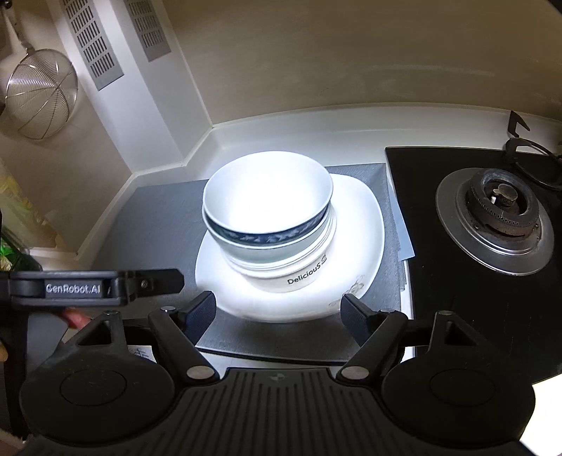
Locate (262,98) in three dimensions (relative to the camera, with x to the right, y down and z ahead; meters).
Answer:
(-0.039, -0.284, 0.514)

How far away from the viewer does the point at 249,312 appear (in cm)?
27.7

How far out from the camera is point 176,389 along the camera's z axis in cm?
5.1

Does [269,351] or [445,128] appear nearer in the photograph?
[269,351]

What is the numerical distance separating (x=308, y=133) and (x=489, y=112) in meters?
0.432

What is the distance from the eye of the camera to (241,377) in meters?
0.054

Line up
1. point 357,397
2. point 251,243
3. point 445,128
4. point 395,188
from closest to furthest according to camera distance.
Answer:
1. point 357,397
2. point 251,243
3. point 395,188
4. point 445,128

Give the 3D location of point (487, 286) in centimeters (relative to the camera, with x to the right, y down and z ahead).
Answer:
(23.6, 6.4, 22.4)

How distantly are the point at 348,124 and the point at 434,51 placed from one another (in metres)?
0.255

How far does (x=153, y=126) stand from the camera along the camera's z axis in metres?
0.445

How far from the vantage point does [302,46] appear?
0.413 meters

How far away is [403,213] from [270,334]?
9.14 inches

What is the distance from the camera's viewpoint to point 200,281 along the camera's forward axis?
0.997ft

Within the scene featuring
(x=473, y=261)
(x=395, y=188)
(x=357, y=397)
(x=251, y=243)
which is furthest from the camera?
(x=395, y=188)

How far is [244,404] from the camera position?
45 mm

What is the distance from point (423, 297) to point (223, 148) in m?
0.532

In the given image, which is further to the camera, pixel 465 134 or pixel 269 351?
pixel 465 134

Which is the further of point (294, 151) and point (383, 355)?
point (294, 151)

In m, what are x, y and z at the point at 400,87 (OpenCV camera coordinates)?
(0.245, -0.291, 0.432)

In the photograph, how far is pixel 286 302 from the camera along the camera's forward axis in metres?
0.273

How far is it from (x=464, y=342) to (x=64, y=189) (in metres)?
0.561

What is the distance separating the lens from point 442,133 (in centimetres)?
44.4

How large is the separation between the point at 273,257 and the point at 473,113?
541 millimetres
